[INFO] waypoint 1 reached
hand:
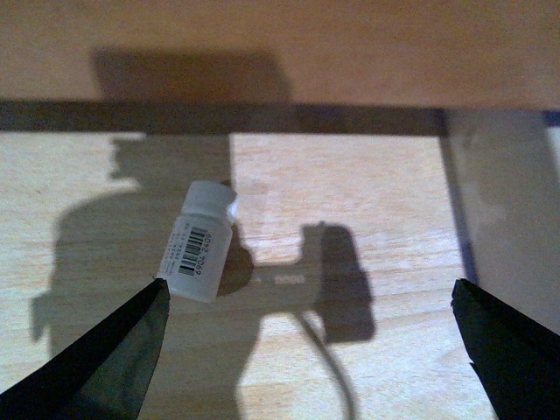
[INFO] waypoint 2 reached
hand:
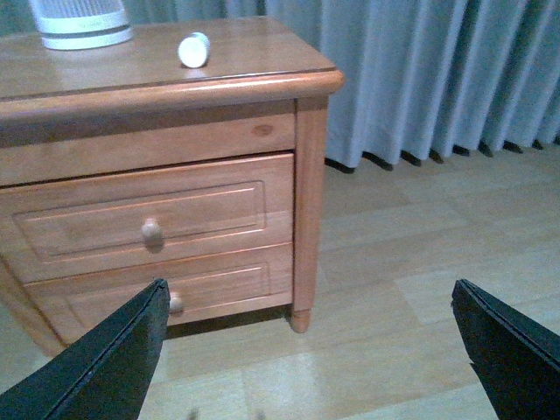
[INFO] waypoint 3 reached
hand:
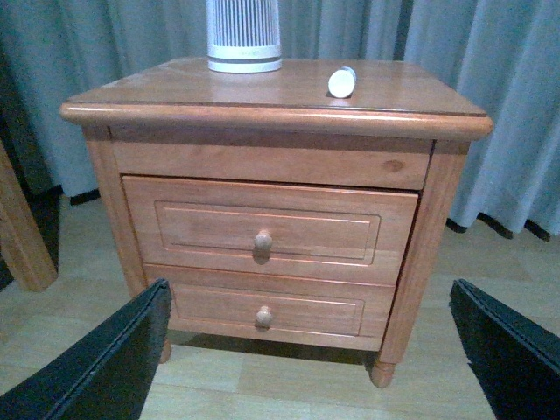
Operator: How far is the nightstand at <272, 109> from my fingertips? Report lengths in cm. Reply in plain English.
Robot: The nightstand at <272, 109> is 30.5 cm away.
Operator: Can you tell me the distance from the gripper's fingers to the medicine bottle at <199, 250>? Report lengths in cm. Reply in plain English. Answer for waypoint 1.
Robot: 7.3 cm.
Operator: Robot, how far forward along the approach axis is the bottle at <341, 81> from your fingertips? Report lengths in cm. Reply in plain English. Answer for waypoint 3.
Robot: About 34.1 cm.
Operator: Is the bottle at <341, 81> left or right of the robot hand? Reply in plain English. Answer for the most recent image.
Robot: Right for the bottle at <341, 81>.
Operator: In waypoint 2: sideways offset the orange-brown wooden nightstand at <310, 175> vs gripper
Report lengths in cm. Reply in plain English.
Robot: 3.1 cm right, more or less.
